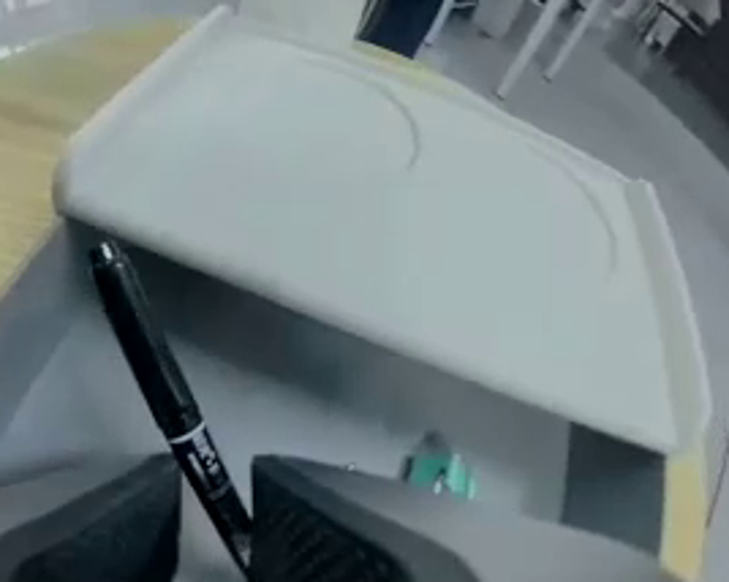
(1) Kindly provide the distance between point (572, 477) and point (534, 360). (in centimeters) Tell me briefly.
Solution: Point (534, 360) lies at a distance from point (572, 477) of about 9.6 centimetres.
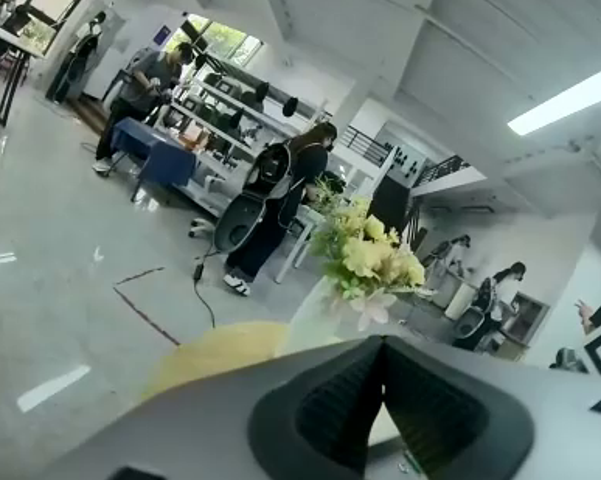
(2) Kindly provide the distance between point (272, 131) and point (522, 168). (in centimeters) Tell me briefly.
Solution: Point (522, 168) lies at a distance from point (272, 131) of about 328.3 centimetres.
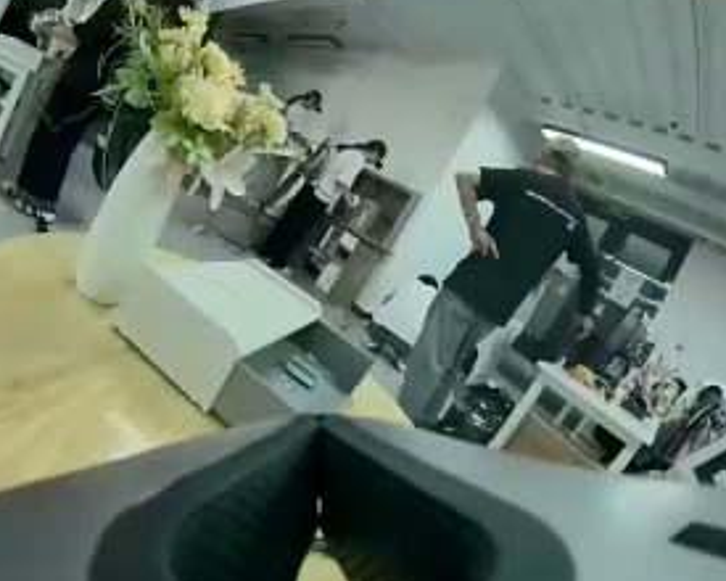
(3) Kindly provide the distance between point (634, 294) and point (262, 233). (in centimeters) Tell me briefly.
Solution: Point (262, 233) lies at a distance from point (634, 294) of about 424.2 centimetres.
